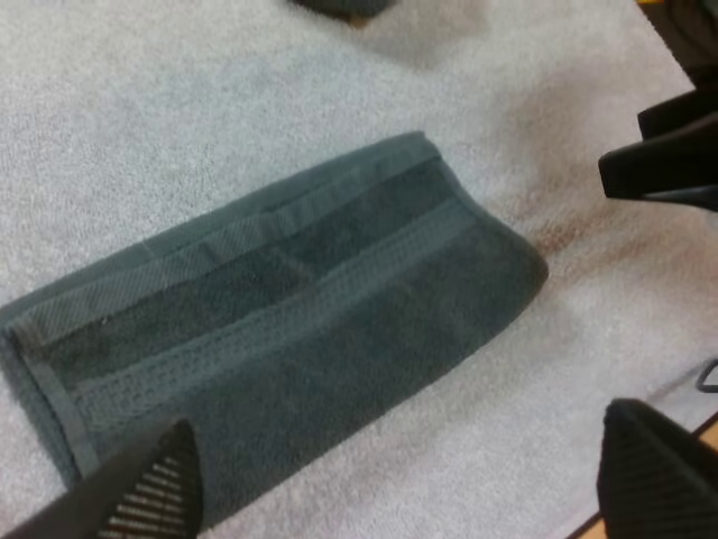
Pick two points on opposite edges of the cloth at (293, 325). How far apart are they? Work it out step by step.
Real span ≈ 29.2 cm
Endpoints: (47, 445), (502, 225)
Span in pixels = sqrt((502 - 47)^2 + (445 - 225)^2) = 505 px
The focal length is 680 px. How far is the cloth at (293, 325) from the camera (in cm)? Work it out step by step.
Depth = focal length * real span / span in pixels = 680 * 29.2 / 505 = 39.3 cm
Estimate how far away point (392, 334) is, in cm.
37.6
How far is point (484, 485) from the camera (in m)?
0.37
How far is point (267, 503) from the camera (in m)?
0.33
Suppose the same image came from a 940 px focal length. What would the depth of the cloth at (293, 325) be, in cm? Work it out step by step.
Depth = focal length * real span / span in pixels = 940 * 29.2 / 505 = 54.4 cm
